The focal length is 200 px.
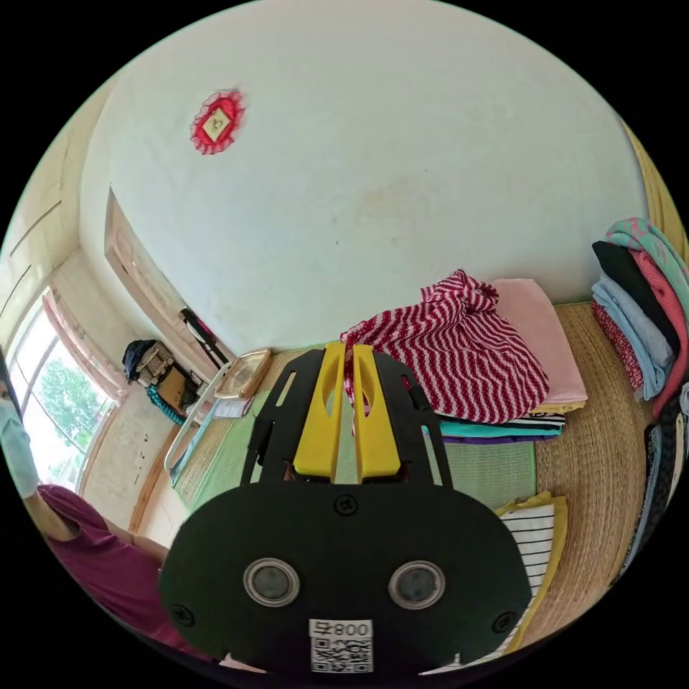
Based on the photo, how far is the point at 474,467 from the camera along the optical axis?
0.298m

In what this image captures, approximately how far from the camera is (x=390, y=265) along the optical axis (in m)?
0.574

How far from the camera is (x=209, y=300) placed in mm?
881

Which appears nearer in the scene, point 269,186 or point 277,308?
point 269,186

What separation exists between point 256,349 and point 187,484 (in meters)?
0.762

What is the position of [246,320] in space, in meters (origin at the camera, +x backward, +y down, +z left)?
(-0.918, -0.146, 0.496)

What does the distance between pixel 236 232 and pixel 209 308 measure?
510 mm

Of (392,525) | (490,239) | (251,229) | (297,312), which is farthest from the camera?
(297,312)

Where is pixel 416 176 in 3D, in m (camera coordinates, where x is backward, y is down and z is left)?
(-0.374, -0.430, -0.172)

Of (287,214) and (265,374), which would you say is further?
(265,374)

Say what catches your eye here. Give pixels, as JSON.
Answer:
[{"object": "pink garment", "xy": [542, 329]}, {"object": "shirt", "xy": [460, 344]}]

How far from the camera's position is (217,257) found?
691mm

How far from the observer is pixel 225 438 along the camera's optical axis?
691 mm

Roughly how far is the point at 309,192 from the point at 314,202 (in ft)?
0.105

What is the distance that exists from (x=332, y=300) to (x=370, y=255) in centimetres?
22.1

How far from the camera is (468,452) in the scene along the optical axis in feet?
1.062

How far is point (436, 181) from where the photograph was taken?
370 millimetres

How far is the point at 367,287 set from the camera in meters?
0.647
